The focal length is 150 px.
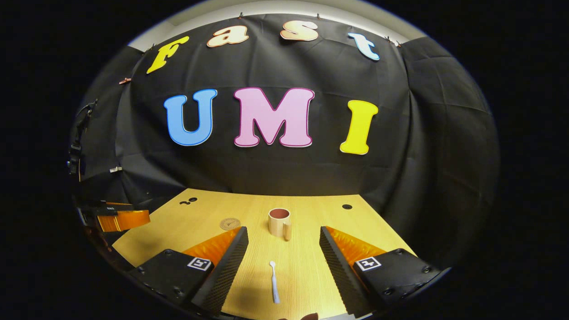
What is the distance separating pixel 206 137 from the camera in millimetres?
627

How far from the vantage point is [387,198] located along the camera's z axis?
0.71 meters

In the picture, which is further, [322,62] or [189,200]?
[189,200]

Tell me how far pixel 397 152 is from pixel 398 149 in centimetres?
2.2

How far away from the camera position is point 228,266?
7.4 cm

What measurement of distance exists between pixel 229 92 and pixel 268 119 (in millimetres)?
234

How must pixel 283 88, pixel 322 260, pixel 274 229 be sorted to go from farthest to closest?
pixel 283 88, pixel 274 229, pixel 322 260

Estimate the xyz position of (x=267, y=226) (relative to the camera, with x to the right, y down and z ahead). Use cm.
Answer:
(-6.7, 29.6, 52.0)

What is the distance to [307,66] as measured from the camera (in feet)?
1.78

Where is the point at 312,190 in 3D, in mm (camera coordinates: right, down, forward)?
(152, 189, 779)

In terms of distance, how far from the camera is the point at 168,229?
1.245 feet

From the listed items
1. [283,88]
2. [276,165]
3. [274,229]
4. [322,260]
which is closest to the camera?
[322,260]

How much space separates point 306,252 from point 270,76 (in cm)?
78.6

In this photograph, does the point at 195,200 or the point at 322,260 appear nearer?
the point at 322,260

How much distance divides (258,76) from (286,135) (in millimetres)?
338

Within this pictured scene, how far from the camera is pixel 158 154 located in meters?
0.64

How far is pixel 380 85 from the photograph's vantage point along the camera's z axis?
22.07 inches

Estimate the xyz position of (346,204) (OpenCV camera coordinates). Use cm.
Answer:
(32.6, 26.1, 69.2)

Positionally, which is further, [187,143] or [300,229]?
[187,143]

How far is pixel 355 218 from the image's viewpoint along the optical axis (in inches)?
21.79

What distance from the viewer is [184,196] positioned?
69.9 cm

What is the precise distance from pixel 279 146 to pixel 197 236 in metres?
0.56

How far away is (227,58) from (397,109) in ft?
3.08
